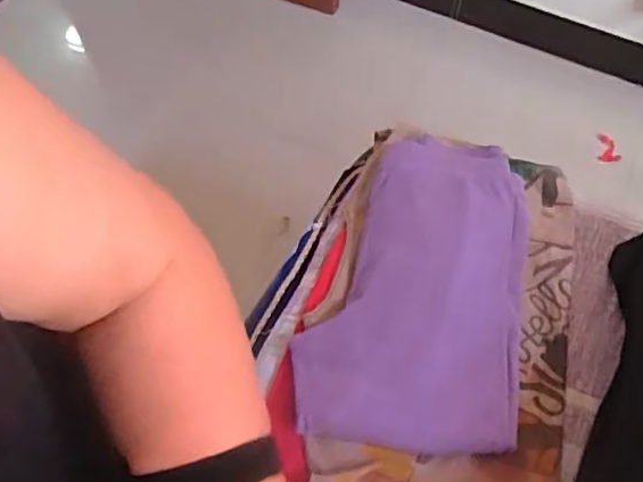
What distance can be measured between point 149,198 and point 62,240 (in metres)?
0.073

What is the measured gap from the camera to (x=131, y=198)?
12.77 inches

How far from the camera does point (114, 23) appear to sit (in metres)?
1.707

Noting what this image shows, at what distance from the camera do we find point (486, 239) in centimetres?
82.1

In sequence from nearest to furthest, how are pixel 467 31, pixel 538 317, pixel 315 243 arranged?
pixel 538 317 → pixel 315 243 → pixel 467 31

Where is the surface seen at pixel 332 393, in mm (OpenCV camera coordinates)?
(14, 178, 747)

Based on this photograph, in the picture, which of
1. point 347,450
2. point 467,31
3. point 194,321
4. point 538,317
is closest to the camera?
point 194,321

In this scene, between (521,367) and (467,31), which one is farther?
(467,31)

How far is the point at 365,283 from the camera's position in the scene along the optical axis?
0.818 m

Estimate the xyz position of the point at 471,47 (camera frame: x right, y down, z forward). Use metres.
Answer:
(0.463, -0.597, 1.941)

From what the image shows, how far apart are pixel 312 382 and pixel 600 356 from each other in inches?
14.32

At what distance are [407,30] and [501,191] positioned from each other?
1.305m

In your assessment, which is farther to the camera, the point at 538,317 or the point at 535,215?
the point at 535,215

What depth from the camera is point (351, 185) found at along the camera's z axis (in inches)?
36.85

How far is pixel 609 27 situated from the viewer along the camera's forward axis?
1691mm

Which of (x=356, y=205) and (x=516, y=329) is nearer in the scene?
(x=516, y=329)

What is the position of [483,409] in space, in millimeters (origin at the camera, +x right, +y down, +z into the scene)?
(184, 193, 722)

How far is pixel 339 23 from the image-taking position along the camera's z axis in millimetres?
2053

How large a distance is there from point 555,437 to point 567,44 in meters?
1.442

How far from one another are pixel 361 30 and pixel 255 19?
0.359m

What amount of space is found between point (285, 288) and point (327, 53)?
4.515 ft

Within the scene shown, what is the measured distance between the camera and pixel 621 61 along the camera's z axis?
177.1 centimetres

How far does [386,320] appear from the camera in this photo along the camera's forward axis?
792 millimetres
